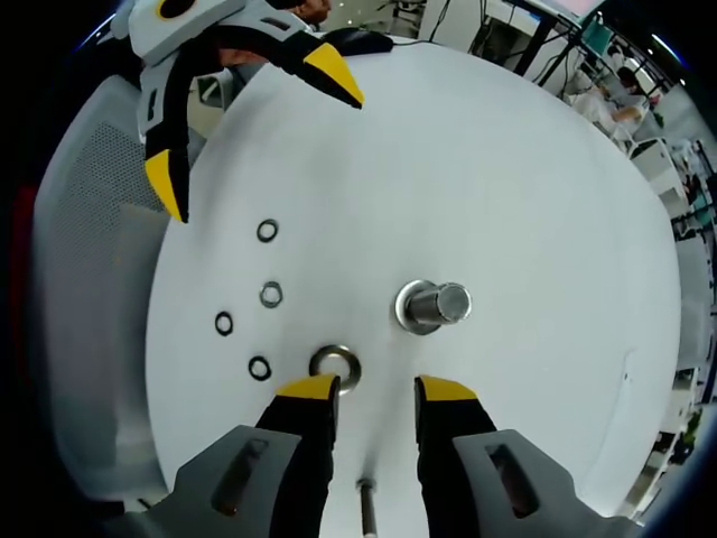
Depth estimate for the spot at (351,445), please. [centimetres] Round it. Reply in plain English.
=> Along the camera's viewing axis, the spot at (351,445) is 14 centimetres out.
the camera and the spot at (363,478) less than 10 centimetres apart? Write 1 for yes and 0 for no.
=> 0
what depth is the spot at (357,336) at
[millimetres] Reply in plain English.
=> The spot at (357,336) has a depth from the camera of 157 millimetres.
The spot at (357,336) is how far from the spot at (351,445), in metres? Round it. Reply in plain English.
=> The distance separating the spot at (351,445) and the spot at (357,336) is roughly 0.08 metres.
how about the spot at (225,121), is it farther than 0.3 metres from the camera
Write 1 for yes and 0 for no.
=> 0
